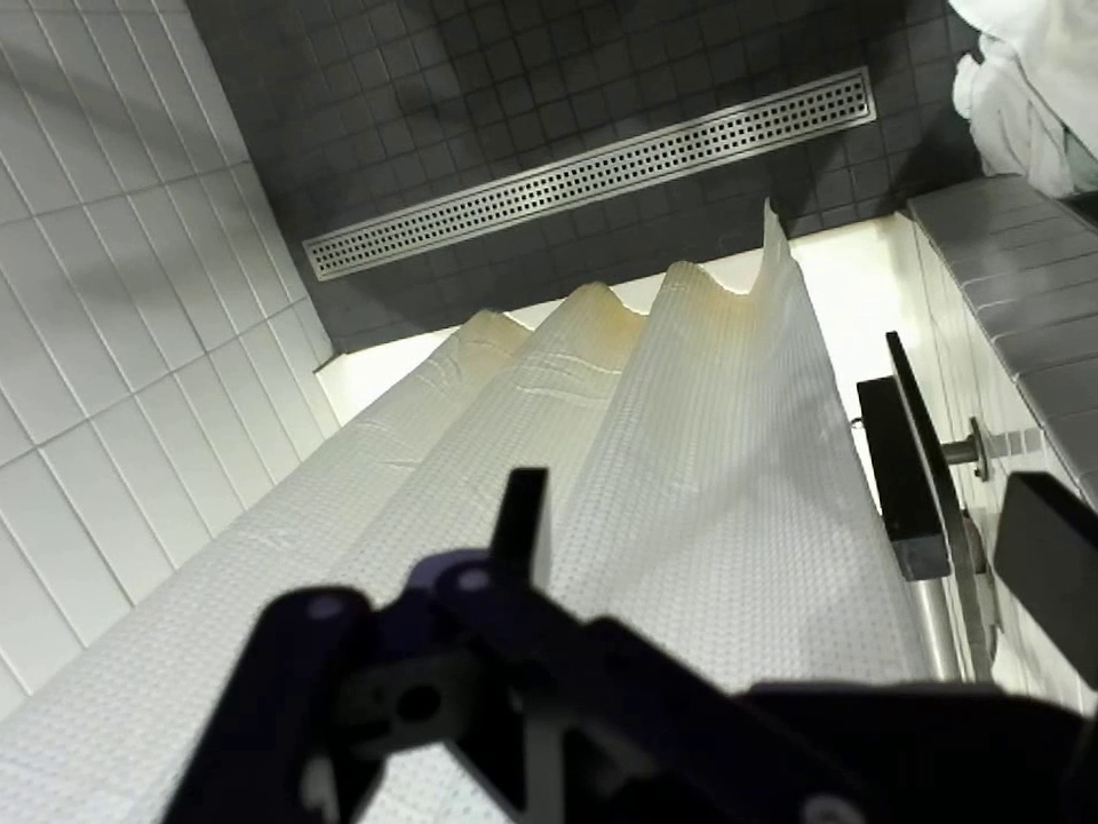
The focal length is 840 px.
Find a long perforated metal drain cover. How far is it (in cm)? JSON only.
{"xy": [824, 107], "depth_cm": 115.7}
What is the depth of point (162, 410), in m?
1.194
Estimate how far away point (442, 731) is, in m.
0.116
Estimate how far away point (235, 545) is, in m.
0.797
